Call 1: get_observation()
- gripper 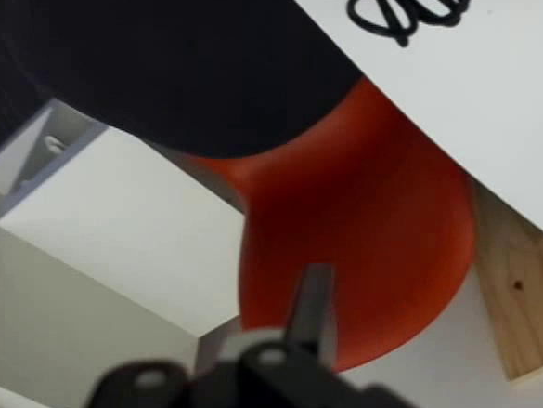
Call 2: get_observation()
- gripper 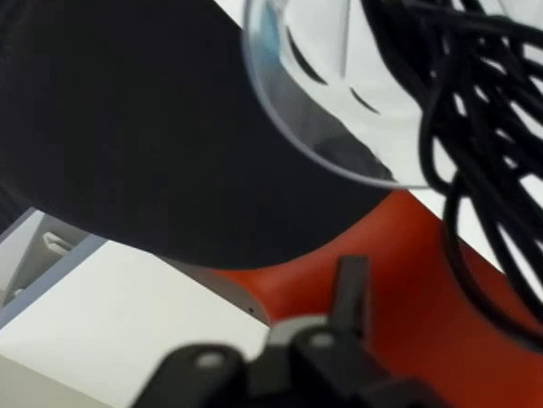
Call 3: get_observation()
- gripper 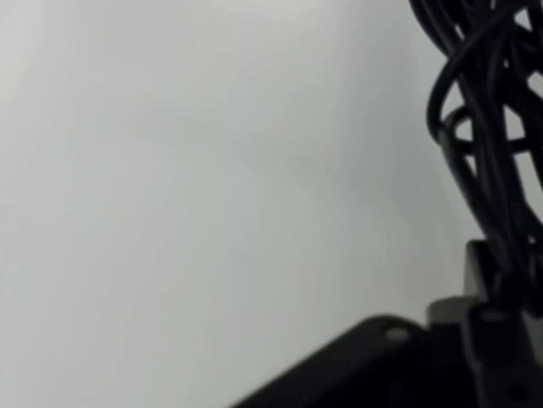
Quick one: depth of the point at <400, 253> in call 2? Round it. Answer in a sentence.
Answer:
The estimated depth of the point at <400, 253> in call 2 from the camera is 81 centimeters.
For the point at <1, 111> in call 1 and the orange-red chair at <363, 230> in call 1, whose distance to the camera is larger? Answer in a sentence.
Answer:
Seen from the camera, of the point at <1, 111> in call 1 and the orange-red chair at <363, 230> in call 1 the further one is the point at <1, 111> in call 1.
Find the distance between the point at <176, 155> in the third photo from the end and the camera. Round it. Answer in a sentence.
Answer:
The point at <176, 155> in the third photo from the end sits 111 centimeters from the camera.
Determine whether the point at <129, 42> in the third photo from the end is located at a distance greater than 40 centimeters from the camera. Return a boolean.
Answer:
True
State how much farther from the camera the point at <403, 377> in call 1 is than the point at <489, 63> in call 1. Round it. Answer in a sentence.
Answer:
Measured from the camera, the point at <403, 377> in call 1 sits behind the point at <489, 63> in call 1 by 43 centimeters.
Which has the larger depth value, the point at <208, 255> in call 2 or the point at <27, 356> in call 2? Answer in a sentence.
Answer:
Of the pair the point at <208, 255> in call 2 and the point at <27, 356> in call 2, the one farther out is the point at <27, 356> in call 2.
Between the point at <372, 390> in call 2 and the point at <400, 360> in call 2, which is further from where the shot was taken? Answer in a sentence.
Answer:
Checking the point at <400, 360> in call 2 against the point at <372, 390> in call 2, the farther from the camera turns out to be the point at <400, 360> in call 2.
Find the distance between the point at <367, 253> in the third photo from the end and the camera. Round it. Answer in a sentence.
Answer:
The point at <367, 253> in the third photo from the end appears at a camera distance of 84 centimeters.
